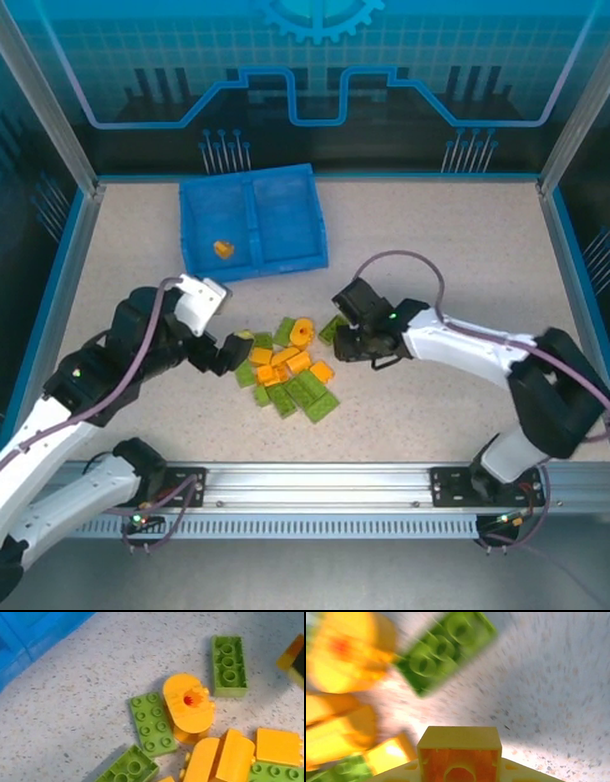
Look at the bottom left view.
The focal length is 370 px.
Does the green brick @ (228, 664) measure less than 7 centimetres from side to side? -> Yes
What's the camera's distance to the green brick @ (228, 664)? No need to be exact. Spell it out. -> Thirty-eight centimetres
